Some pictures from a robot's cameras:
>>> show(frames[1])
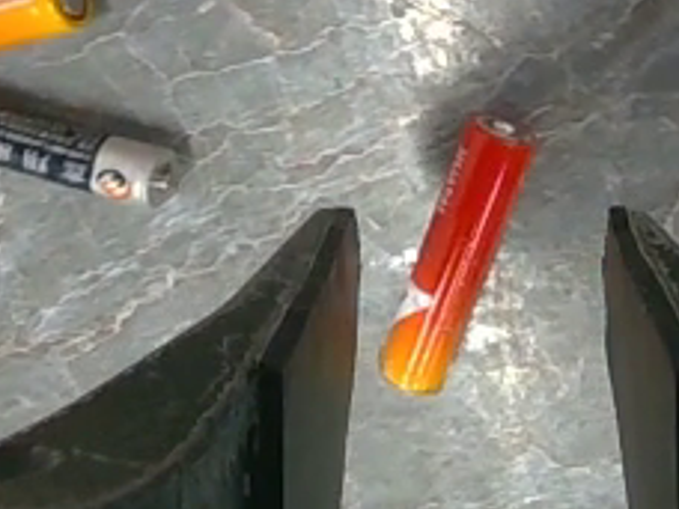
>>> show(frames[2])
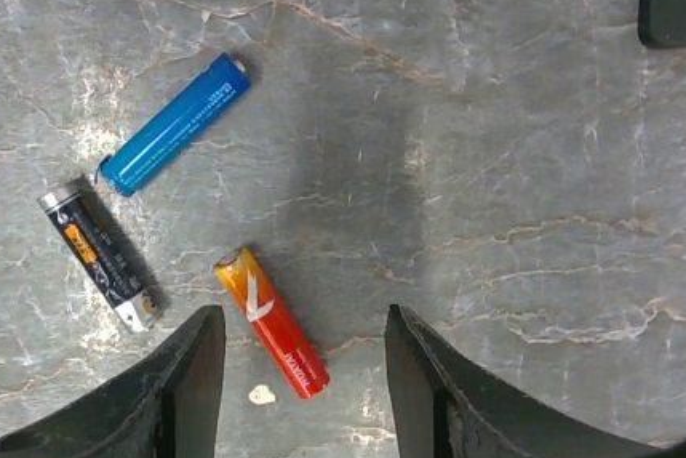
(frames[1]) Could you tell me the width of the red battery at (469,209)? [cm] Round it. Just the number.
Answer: 1
